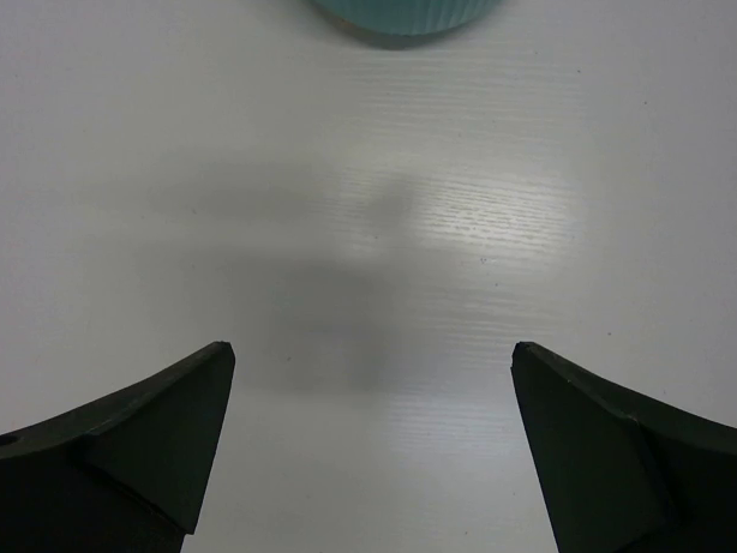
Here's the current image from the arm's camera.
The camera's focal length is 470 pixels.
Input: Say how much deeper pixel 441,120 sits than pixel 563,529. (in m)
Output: Just about 0.153 meters.
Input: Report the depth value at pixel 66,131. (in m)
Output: Approximately 0.274 meters.
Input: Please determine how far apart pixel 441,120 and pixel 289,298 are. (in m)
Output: 0.133 meters
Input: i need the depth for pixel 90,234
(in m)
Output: Roughly 0.282 meters.
